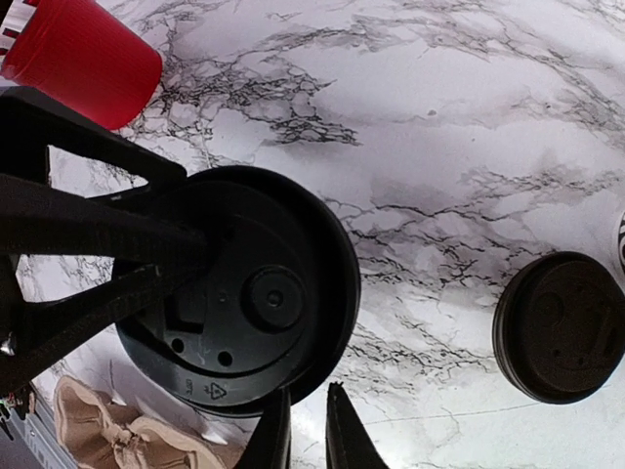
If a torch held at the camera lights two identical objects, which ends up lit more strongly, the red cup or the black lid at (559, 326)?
The black lid.
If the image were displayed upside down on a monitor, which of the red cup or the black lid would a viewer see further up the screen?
The black lid.
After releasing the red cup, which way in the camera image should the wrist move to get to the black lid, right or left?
Right.
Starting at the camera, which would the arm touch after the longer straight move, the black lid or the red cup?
The red cup.
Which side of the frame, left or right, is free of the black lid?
Left.
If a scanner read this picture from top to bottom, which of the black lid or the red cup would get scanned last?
The black lid.
